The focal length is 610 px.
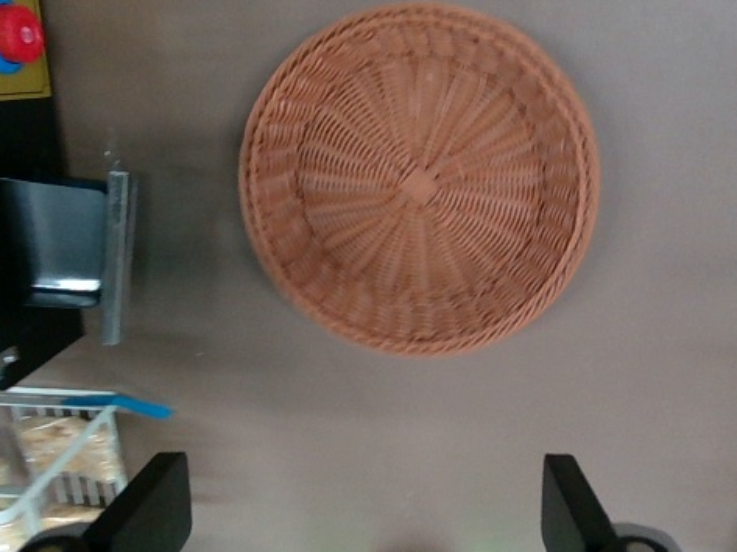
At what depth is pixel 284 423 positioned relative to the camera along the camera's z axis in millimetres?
666

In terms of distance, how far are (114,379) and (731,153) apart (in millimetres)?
652

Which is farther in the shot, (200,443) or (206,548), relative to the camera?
(206,548)

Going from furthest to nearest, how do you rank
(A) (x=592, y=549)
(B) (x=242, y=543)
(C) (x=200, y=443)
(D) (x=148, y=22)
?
(B) (x=242, y=543) → (C) (x=200, y=443) → (D) (x=148, y=22) → (A) (x=592, y=549)

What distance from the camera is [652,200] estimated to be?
52.0cm

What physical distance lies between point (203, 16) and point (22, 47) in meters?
0.143

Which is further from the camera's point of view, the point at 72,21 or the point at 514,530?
the point at 514,530

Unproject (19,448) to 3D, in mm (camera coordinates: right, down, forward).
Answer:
(-399, 197, 725)

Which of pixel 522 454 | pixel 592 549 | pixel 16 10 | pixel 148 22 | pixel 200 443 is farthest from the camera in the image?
pixel 200 443

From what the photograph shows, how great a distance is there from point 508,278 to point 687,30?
9.90 inches

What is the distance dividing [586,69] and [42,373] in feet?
2.089

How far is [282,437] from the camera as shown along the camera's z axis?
673mm

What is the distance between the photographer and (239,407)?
66.7cm

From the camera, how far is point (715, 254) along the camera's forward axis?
52.8 centimetres

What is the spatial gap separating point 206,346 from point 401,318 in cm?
21.8

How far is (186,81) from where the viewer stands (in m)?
0.546

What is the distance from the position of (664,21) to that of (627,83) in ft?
0.178

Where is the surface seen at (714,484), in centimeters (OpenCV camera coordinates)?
(36.7, 22.1, 61.4)

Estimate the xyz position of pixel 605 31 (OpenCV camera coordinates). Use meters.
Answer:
(0.194, -0.200, 0.477)

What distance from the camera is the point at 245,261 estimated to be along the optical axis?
0.601 metres

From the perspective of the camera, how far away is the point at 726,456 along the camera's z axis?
60.0 centimetres

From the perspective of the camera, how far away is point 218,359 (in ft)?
2.124
